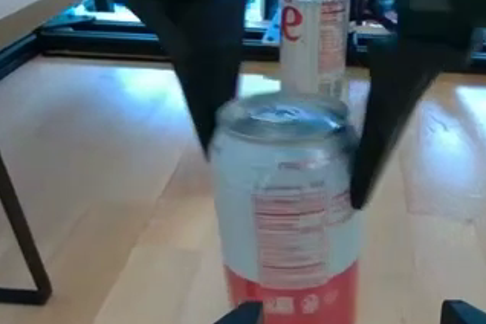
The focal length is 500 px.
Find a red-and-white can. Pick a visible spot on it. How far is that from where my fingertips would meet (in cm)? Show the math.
Where the fingertips would meet: at (349, 321), depth ≈ 11.0 cm
Red-and-white can: at (315, 6), depth ≈ 44.1 cm
Ahead = object depth − fingertip depth = 44.1 − 11.0 = 33.1 cm
Right of the fingertips ≈ 0.0 cm
Down from the fingertips ≈ -22.3 cm
Distance = √(ahead² + right² + down²) = √(33.1² + 0.0² + (-22.3)²) = 39.9 cm
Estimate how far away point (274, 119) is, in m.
0.190
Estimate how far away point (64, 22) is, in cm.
62.4
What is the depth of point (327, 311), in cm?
22.1
